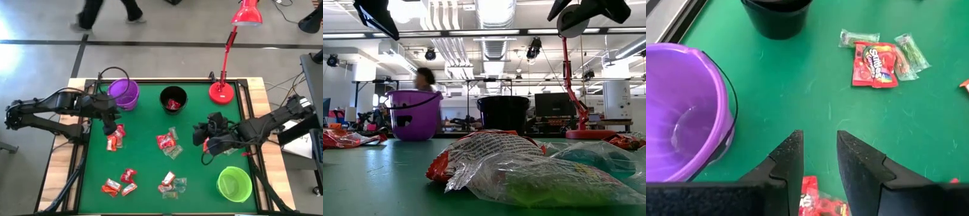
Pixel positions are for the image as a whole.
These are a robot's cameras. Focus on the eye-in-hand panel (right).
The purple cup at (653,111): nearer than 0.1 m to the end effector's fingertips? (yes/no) No
